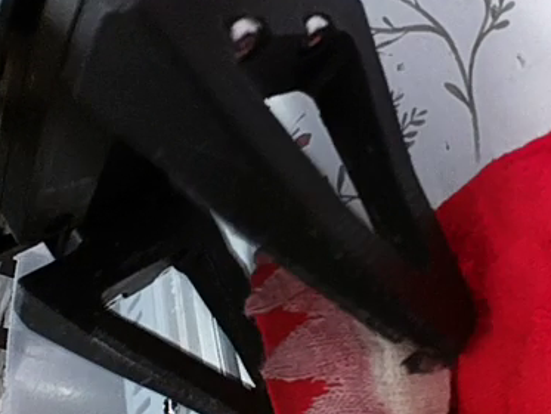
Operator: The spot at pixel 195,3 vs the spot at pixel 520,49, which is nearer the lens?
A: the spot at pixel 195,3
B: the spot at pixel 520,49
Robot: A
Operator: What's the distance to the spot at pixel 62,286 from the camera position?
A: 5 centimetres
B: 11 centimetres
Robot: B
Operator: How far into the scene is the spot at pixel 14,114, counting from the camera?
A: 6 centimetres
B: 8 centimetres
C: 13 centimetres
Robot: B
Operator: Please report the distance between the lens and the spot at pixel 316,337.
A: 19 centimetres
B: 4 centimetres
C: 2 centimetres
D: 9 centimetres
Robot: D
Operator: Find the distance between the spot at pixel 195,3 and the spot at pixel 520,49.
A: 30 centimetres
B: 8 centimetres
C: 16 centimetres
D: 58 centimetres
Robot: B
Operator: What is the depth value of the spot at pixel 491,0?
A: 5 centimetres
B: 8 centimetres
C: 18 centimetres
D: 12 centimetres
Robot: D
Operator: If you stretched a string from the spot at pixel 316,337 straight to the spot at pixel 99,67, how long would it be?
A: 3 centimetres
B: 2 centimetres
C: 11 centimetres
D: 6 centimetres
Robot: D
